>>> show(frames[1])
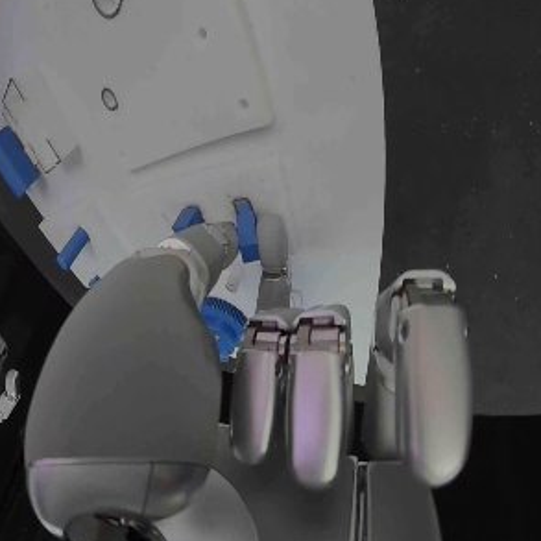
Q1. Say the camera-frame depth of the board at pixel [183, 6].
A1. 0.081 meters

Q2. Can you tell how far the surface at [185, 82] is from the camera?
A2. 0.103 meters

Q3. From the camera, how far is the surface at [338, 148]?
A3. 0.115 meters

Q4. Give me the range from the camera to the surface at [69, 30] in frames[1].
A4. 0.088 meters

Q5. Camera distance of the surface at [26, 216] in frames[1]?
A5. 0.263 meters

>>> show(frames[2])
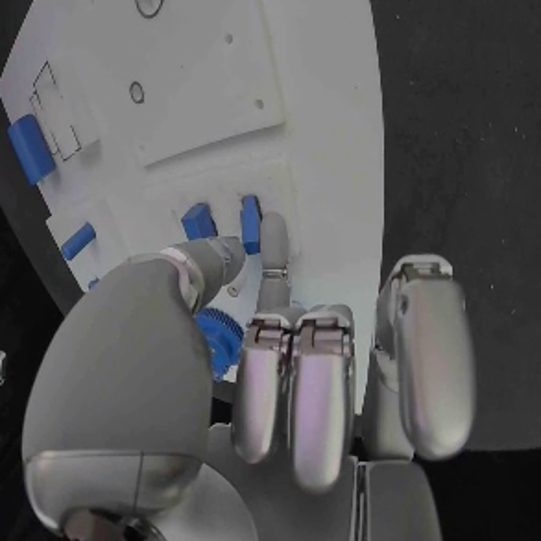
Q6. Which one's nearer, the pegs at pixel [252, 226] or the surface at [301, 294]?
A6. the pegs at pixel [252, 226]

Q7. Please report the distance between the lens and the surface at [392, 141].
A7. 0.122 meters

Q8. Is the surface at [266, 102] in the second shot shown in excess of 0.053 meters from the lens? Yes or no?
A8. yes

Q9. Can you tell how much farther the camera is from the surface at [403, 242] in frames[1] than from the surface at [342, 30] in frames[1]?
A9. 0.059 meters

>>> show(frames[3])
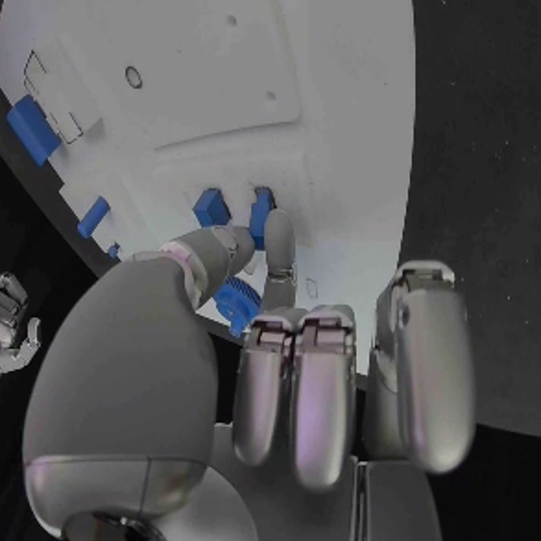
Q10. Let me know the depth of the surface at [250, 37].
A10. 0.089 meters

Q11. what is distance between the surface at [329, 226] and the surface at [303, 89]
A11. 0.066 meters

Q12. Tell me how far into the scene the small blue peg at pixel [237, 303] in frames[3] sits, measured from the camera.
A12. 0.242 meters

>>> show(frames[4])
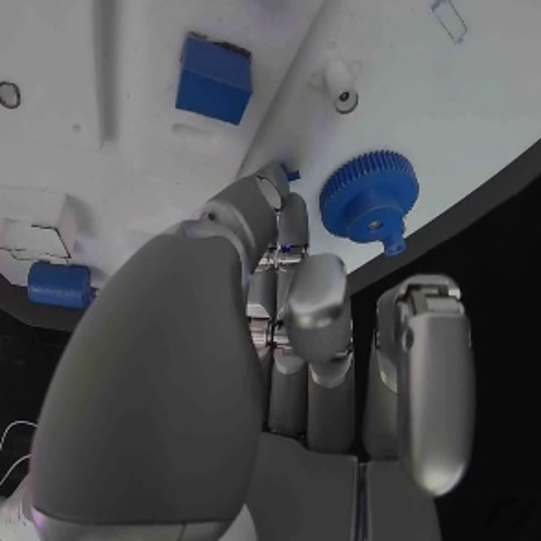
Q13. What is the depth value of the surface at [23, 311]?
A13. 0.343 meters

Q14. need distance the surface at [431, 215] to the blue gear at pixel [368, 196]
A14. 0.093 meters

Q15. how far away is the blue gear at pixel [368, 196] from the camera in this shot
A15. 0.137 meters

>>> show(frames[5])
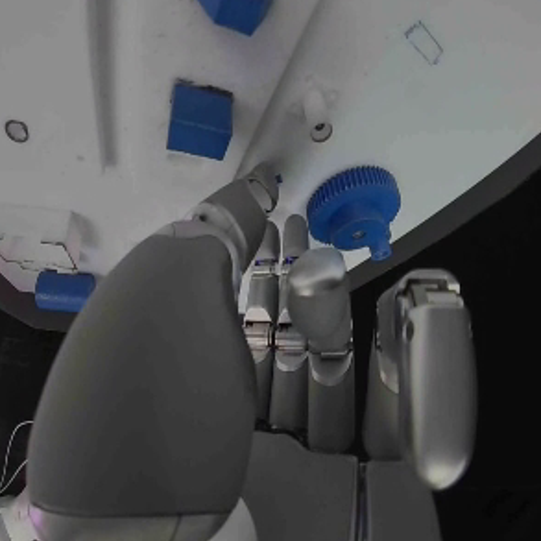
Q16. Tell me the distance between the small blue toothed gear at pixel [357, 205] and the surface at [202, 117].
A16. 0.102 meters

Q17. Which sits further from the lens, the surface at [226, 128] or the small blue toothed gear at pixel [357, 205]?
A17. the small blue toothed gear at pixel [357, 205]

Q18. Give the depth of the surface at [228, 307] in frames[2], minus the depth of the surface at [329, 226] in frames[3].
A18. 0.070 meters

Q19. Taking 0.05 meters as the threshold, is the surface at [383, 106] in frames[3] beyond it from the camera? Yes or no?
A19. yes

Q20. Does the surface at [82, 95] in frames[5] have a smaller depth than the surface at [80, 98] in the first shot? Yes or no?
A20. yes

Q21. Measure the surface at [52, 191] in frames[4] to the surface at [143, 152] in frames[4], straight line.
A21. 0.072 meters

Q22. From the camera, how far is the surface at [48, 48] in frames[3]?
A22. 0.106 meters

